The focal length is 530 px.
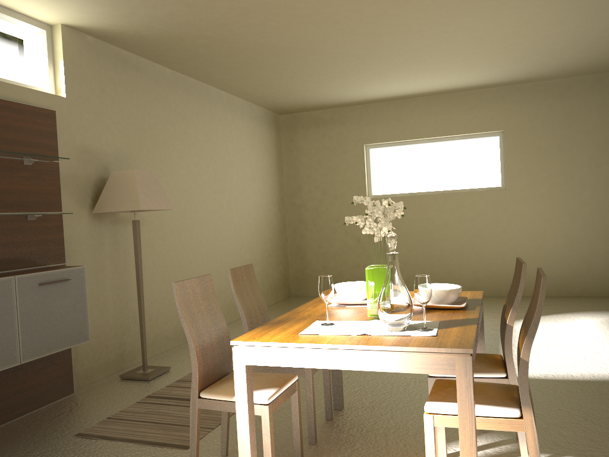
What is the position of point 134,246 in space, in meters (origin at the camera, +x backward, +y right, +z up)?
(-4.60, -1.49, -0.15)

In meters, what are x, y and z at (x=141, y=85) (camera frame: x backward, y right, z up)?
(-5.27, -1.62, 1.43)

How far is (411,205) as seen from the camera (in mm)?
7979

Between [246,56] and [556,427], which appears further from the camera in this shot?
[246,56]

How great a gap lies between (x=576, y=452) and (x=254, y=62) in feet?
15.1

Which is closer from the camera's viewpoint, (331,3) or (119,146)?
(331,3)

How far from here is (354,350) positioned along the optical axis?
2.10 meters

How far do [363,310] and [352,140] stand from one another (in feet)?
18.8

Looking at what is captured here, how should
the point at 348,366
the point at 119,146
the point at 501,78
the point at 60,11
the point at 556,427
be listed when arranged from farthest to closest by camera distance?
the point at 501,78 → the point at 119,146 → the point at 60,11 → the point at 556,427 → the point at 348,366

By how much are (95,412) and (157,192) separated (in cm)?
184

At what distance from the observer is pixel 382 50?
549 cm

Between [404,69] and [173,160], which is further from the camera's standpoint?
[404,69]

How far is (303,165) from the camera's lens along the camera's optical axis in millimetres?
8557

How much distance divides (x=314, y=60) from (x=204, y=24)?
61.9 inches

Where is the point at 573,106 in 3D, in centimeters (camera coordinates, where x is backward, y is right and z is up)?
(-717, 365, 166)

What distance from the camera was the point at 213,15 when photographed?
4.31 m

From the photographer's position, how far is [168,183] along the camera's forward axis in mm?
5621

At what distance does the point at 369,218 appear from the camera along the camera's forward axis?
2576 millimetres

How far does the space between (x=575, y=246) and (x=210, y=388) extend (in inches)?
245

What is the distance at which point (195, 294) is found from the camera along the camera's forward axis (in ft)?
9.10

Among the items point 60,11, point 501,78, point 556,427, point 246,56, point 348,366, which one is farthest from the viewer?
point 501,78

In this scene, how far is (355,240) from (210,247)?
2.73 meters

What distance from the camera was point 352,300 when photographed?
115 inches
